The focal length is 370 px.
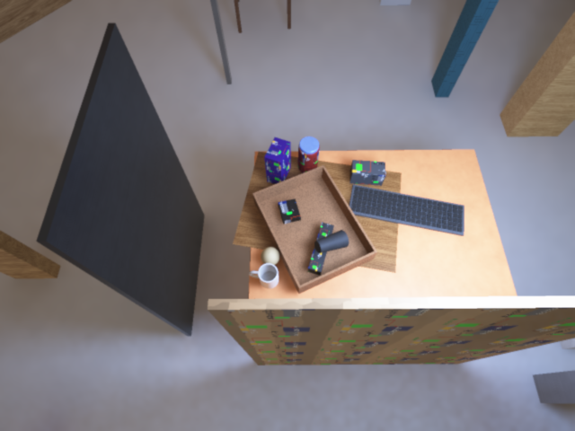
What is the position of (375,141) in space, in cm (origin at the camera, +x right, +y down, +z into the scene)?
(56.5, -47.3, 233.7)

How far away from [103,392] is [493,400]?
70.42 inches

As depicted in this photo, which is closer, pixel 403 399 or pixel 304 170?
pixel 304 170

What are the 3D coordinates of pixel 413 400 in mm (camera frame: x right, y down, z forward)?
(576, 842, 1670)

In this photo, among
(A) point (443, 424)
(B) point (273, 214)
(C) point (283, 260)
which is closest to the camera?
(C) point (283, 260)

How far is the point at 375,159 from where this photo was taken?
1531 millimetres

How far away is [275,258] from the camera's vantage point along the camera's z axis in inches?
50.28

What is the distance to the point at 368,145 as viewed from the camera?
232.5 centimetres

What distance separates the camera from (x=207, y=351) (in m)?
1.772

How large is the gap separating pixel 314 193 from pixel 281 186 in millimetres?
138

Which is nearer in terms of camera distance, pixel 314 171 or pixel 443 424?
pixel 314 171

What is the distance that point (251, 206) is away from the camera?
4.700ft

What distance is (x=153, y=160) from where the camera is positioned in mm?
1316

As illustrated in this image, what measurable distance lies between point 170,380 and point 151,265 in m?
0.736

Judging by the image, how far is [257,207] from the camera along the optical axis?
140.8cm

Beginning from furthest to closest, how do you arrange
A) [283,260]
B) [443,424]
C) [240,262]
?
[240,262]
[443,424]
[283,260]

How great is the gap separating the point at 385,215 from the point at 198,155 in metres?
1.352

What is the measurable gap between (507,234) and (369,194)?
1101mm

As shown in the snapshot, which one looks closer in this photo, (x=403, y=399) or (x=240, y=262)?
(x=403, y=399)

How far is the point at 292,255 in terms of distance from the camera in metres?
1.335

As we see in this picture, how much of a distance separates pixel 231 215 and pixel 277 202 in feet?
2.385

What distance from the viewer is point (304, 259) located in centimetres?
132.7

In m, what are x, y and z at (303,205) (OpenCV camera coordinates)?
(0.061, -0.040, 1.429)
